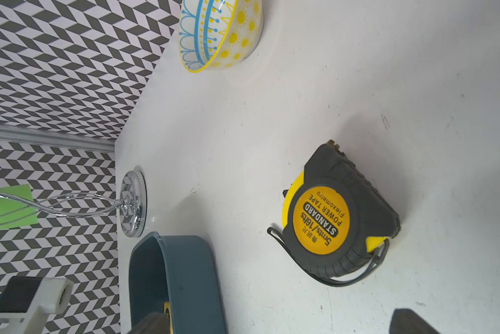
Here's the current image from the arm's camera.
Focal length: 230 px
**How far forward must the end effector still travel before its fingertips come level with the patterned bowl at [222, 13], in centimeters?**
26.1 centimeters

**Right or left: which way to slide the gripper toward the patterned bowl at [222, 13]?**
left

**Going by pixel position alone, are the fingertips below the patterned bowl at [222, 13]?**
yes

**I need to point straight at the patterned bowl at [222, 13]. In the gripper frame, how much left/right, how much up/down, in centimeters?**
left: 4.8 centimeters / up: 13.4 centimeters

